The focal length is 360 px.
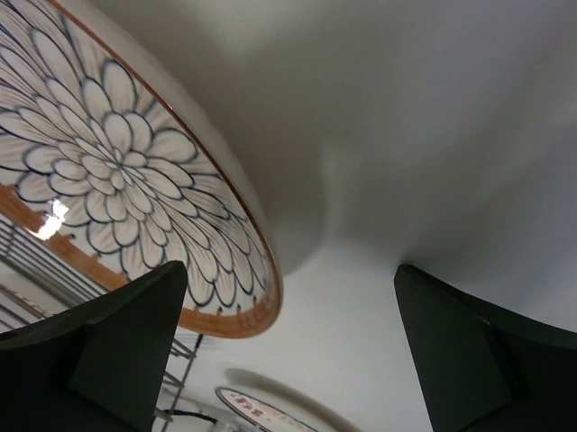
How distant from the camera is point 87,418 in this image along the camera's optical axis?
0.259 ft

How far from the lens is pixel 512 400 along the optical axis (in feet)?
0.229

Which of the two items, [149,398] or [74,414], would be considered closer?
[74,414]

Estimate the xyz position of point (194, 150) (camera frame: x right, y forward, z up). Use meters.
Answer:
(-0.040, 0.141, 0.028)

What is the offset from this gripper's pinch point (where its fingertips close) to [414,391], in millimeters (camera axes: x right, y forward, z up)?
(78, 72, -86)

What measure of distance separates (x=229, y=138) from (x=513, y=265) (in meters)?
0.107

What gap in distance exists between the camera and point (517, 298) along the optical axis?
0.409 feet

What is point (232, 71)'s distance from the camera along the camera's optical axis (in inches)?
4.32

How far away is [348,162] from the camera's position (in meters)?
0.115

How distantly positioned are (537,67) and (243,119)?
0.274ft

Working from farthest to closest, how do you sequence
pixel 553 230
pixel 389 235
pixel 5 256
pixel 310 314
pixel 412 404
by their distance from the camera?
pixel 5 256 > pixel 412 404 > pixel 310 314 > pixel 389 235 > pixel 553 230

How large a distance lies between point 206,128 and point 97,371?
0.083 metres

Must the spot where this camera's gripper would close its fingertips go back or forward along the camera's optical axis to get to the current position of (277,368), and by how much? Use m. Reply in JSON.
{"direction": "forward", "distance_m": 0.165}

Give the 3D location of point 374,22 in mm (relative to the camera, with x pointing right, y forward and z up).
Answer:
(19, 82, 46)

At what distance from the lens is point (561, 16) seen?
0.221 ft

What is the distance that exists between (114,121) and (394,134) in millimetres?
119

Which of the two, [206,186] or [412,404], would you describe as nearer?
[206,186]

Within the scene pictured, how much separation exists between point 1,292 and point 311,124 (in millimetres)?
594

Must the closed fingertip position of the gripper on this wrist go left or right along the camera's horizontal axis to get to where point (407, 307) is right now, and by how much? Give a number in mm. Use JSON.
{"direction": "right", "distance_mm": 45}

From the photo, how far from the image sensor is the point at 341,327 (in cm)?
20.0

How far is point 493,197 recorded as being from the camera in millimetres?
101

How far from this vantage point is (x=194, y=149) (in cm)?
14.1

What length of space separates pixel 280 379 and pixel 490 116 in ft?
1.027

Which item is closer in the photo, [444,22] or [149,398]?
[444,22]

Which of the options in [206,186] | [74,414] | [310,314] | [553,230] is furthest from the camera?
[310,314]

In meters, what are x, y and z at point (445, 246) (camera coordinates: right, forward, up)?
(0.052, 0.122, -0.009)

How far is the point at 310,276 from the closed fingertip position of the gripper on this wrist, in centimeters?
2.9
